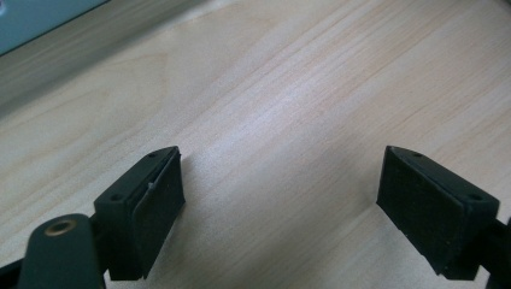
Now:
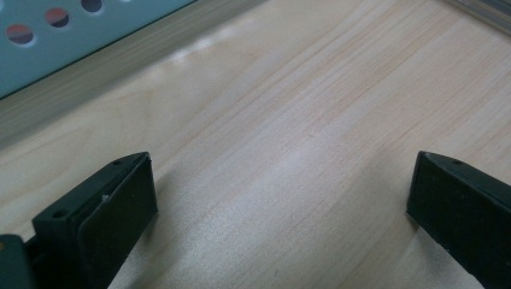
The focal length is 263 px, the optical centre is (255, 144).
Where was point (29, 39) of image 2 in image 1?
out of view
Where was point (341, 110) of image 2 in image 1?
[353, 88]
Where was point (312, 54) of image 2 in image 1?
[330, 25]
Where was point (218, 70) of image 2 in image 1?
[234, 35]
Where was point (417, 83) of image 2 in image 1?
[429, 66]
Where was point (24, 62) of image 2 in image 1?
[32, 13]
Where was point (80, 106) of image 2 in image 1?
[93, 65]
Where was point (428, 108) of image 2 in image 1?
[434, 93]
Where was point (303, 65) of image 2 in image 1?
[320, 37]
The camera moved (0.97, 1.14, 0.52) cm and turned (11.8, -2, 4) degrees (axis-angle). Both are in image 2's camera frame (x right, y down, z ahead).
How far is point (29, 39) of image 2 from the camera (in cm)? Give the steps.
In image 1: out of view, so can't triangulate
Estimated depth ≈ 10.6 cm
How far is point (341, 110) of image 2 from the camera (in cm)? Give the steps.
In image 1: (353, 88)
Lens distortion: small
Corrected for the turn = (353, 88) rotated by (-11.8, 2, -4) degrees = (359, 136)
Parallax in y = 136 - 110 = 26 px
Pixels from centre = 136 - 144 = -8 px
Depth = (focal length * move down - pixels from centre * move ahead) / parallax = (263 * 1.14 - (-8) * 0.52) / 26 = (299.82 - (-4.16)) / 26 = 303.98 / 26 = 11.7 cm
